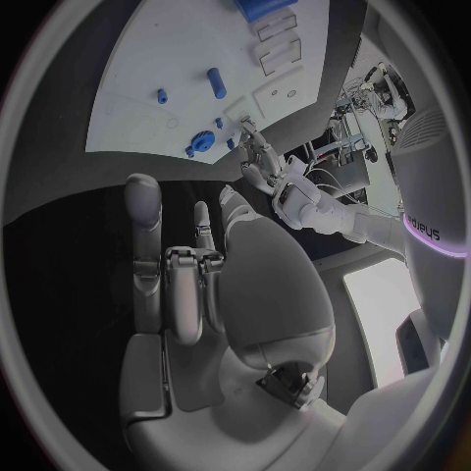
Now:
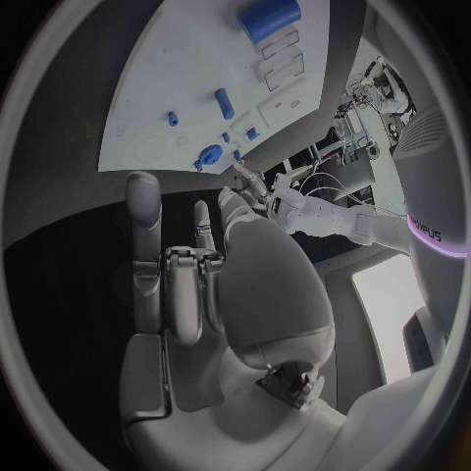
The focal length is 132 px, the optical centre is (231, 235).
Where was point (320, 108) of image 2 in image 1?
[318, 102]
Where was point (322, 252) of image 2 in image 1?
[314, 252]
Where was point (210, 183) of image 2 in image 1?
[204, 174]
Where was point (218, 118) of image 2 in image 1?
[210, 100]
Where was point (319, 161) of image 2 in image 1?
[315, 160]
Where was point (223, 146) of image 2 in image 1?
[216, 133]
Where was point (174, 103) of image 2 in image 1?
[164, 80]
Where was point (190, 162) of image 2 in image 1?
[181, 147]
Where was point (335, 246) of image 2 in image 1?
[324, 247]
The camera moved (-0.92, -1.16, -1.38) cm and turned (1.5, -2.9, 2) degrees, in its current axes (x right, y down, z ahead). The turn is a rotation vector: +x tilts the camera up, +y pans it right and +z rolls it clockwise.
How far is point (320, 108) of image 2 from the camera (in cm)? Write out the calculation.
Match in image 1: (318, 102)
Lens distortion: too large to triangulate
Depth ≈ 28.0 cm
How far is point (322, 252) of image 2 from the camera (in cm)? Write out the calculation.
Match in image 1: (314, 252)
Lens distortion: too large to triangulate
Depth ≈ 235.5 cm
